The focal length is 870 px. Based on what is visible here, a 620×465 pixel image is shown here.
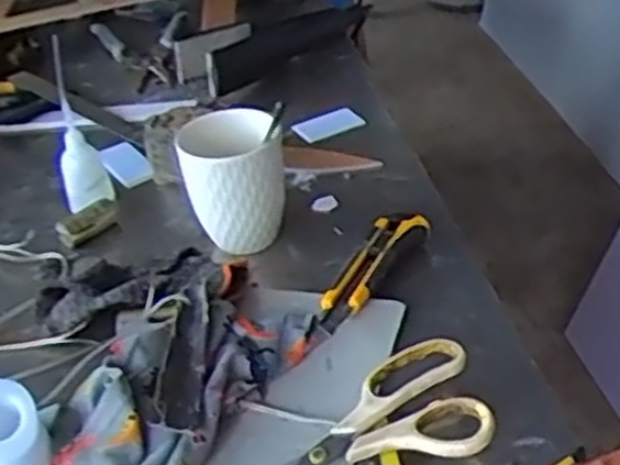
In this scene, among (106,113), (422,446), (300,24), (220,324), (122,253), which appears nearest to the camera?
(422,446)

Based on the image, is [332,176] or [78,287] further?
[332,176]

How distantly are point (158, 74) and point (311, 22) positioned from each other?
0.645ft

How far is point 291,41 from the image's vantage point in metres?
1.036

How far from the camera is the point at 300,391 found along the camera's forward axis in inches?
23.36

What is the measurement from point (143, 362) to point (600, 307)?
1159 mm

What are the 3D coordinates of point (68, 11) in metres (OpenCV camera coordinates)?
(-0.304, -0.278, 1.116)

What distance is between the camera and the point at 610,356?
1.561 meters

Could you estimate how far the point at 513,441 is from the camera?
544 millimetres

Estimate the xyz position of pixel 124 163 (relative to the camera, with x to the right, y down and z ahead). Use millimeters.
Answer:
(-191, -71, 910)

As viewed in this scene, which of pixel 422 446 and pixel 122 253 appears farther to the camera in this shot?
pixel 122 253

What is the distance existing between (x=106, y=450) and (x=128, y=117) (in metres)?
0.498

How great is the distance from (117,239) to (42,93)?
28.7cm

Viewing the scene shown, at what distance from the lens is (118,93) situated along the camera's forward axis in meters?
1.058

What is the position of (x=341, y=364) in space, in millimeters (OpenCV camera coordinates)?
(22, 92, 608)

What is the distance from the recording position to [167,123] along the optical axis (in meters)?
0.833

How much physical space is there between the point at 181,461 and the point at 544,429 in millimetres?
228

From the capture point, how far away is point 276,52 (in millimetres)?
1005

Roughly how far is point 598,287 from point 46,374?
115.1 centimetres

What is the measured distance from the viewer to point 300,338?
0.622 m

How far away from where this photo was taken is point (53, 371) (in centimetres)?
64.2

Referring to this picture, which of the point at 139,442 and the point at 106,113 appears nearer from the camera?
the point at 139,442

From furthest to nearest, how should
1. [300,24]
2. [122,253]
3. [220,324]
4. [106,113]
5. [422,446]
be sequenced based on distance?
[300,24]
[106,113]
[122,253]
[220,324]
[422,446]
